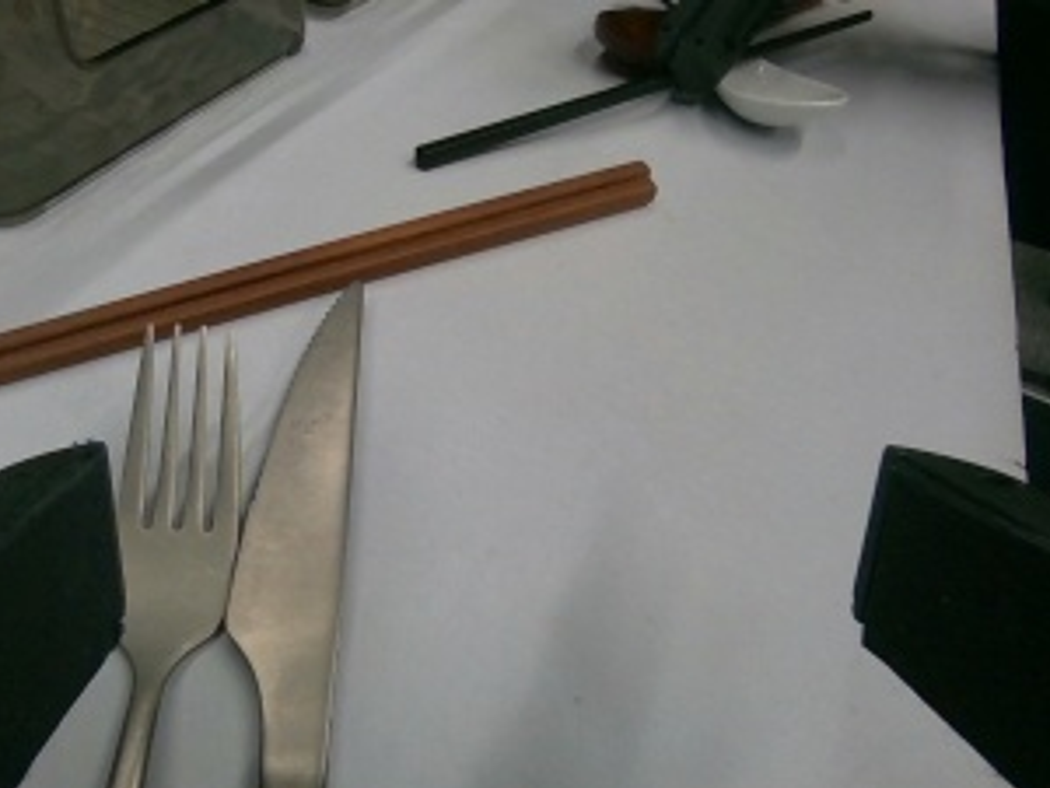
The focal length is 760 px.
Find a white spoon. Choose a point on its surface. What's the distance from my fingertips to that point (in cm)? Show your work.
Where the fingertips would meet: at (484, 471), depth ≈ 11.4 cm
White spoon: at (768, 96), depth ≈ 27.7 cm
Ahead = object depth - fingertip depth = 27.7 - 11.4 = 16.3 cm
Right of the fingertips ≈ 11.8 cm
Down from the fingertips ≈ -12.6 cm
Straight-line distance = sqrt(ahead^2 + right^2 + down^2) = sqrt(16.3^2 + 11.8^2 + (-12.6)^2) = 23.7 cm
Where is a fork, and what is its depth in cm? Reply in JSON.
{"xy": [176, 541], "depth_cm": 14.9}
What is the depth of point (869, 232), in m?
0.255
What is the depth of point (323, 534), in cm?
15.3
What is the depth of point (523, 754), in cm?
13.3
